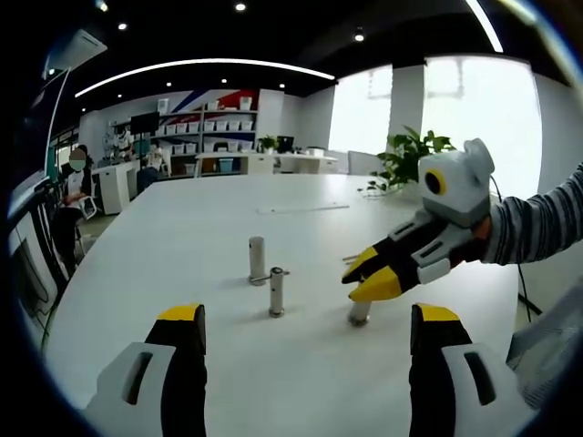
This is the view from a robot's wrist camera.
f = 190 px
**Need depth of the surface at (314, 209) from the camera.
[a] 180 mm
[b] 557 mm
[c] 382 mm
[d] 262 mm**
b

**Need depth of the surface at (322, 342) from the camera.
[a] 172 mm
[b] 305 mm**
a

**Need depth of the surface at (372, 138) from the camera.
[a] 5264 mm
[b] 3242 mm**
b

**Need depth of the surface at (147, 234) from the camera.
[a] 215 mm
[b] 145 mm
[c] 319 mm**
c

